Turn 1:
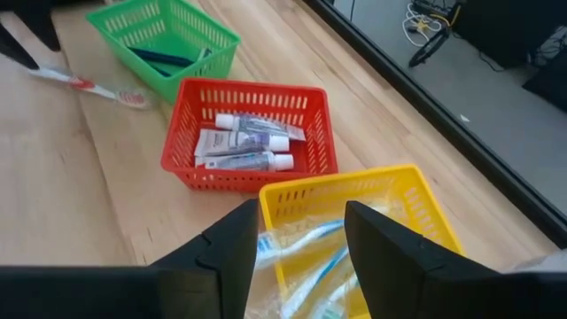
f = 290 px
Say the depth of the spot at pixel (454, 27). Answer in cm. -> 215.5
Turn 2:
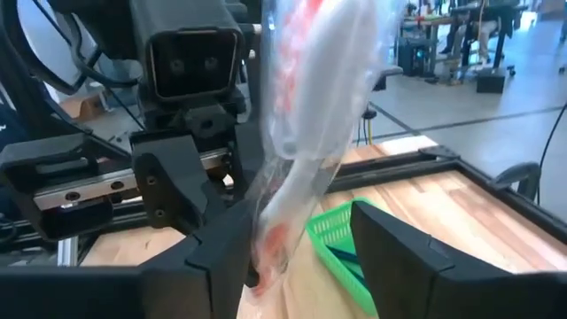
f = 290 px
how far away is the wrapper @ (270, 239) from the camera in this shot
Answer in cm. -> 10.9
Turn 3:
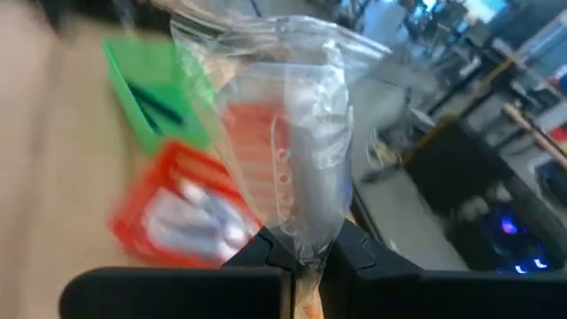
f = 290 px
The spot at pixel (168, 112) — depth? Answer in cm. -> 39.4
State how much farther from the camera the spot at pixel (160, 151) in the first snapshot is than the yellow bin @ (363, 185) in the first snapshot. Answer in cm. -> 4.3
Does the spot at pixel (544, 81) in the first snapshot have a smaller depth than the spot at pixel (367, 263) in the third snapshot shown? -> no
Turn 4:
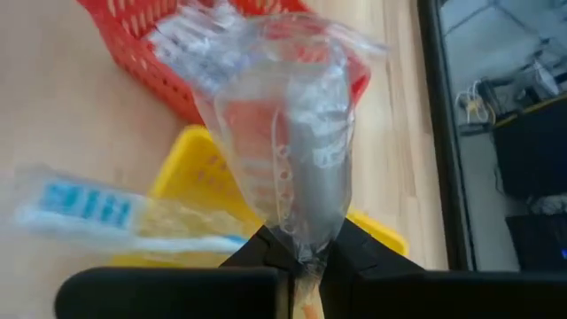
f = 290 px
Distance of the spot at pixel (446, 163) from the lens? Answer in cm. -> 31.0
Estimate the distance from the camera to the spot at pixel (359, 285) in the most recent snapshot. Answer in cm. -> 6.0
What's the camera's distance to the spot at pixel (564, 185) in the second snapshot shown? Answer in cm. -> 177.6
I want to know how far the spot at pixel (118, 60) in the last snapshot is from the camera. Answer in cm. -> 17.6
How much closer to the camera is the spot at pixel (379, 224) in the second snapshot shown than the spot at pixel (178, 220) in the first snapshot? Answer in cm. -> 18.7
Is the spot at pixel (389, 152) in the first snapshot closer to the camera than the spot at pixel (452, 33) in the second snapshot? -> yes
